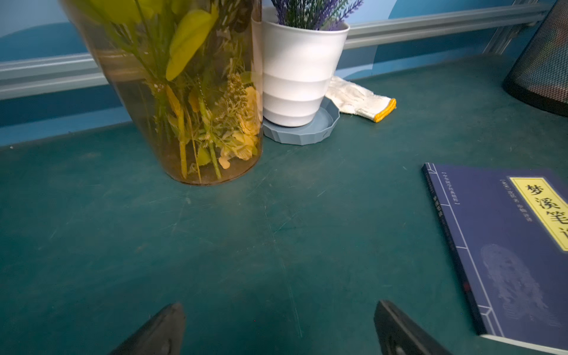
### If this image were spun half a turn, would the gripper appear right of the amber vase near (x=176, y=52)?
No.

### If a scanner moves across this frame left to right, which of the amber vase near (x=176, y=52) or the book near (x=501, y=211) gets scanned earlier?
The amber vase.

